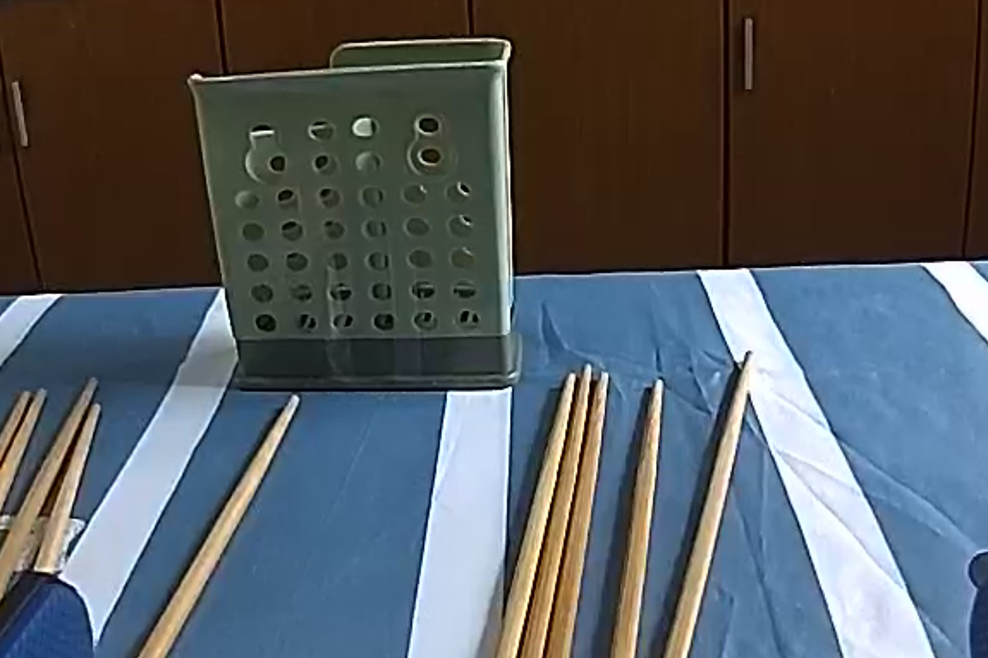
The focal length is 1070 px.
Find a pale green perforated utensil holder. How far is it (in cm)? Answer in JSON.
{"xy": [359, 182], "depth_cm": 43.2}
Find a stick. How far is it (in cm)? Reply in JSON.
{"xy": [225, 523], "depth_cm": 36.3}
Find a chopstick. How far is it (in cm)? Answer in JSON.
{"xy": [645, 454], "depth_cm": 40.5}
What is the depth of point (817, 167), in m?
1.616
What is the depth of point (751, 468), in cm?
39.7
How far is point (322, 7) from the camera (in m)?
1.502
